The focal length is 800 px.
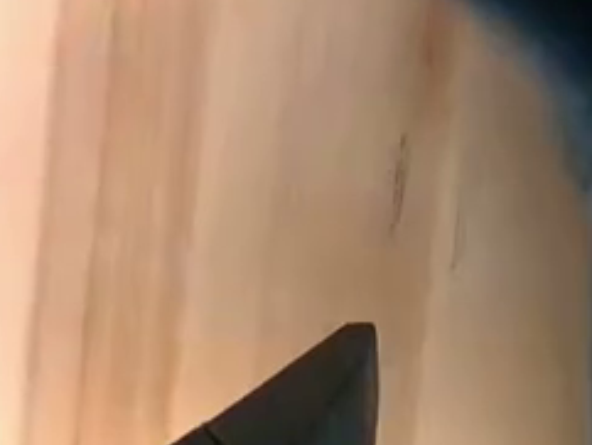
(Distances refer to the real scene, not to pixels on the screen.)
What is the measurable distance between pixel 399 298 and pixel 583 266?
0.04m

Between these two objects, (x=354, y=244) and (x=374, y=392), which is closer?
(x=374, y=392)

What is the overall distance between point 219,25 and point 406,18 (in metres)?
0.03

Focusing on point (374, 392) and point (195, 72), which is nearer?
point (374, 392)

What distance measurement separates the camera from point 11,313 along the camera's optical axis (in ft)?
0.51

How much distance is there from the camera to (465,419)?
0.484 feet

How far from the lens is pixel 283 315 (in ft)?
0.49

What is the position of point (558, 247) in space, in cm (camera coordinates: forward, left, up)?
(14.7, -5.0, -0.5)

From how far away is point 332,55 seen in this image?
0.496 ft

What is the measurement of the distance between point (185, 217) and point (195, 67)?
0.03 metres

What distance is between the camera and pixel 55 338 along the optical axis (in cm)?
15.3

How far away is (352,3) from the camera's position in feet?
0.49

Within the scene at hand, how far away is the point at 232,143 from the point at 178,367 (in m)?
0.04

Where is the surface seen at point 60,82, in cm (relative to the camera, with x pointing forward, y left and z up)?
(15.4, 4.0, 2.5)

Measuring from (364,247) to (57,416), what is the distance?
0.202 feet

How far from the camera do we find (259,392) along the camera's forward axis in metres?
0.09

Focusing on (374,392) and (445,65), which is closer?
(374,392)

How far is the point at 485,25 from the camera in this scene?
0.15 meters

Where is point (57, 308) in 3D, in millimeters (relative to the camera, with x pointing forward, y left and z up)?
(153, 40, -15)

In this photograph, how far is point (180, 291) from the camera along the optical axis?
152mm

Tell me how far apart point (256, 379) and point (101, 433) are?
0.093 feet
